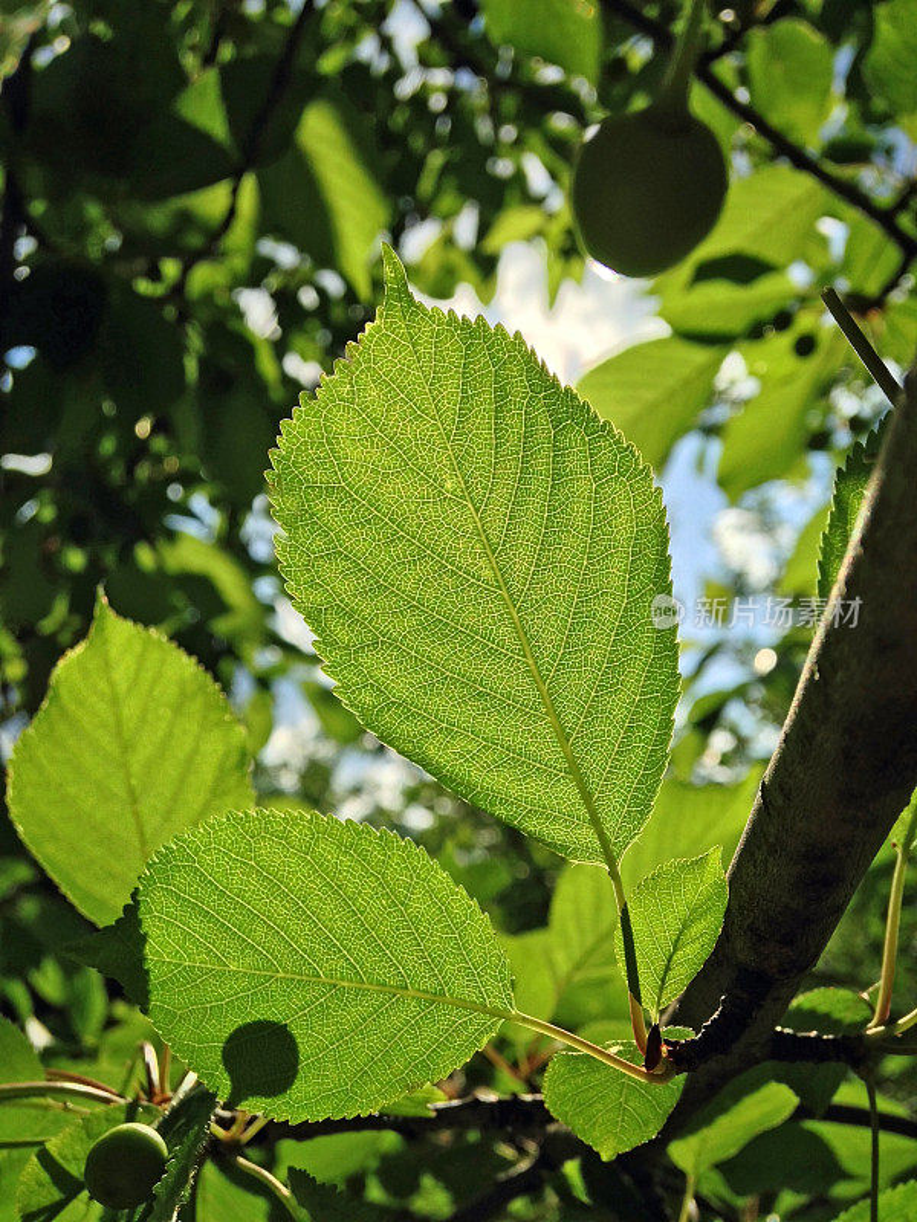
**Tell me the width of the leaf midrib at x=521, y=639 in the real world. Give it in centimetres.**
0.1 cm.

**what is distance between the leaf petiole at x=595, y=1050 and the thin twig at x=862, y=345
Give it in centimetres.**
9.5 cm.

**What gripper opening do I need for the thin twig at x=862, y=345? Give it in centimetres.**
0.2 cm.

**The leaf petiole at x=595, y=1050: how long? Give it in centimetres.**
2.2 cm.

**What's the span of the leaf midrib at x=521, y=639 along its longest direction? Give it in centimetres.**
7.5 cm.

